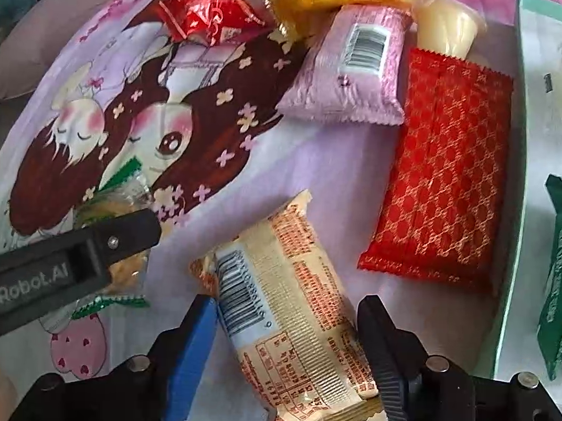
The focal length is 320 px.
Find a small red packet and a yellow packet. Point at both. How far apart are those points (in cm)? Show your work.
Small red packet: at (439, 215), depth: about 12.1 cm
Yellow packet: at (276, 286), depth: about 11.9 cm
Gap across the image: about 7.2 cm
Depth gap = 12.1 - 11.9 = 0.2 cm
Distance = sqrt(gap across the image^2 + depth gap^2) = sqrt(7.2^2 + 0.2^2) = 7.2 cm
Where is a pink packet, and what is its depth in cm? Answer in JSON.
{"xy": [346, 80], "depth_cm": 13.9}
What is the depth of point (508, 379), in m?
0.097
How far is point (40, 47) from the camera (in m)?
0.637
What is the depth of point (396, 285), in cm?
13.0
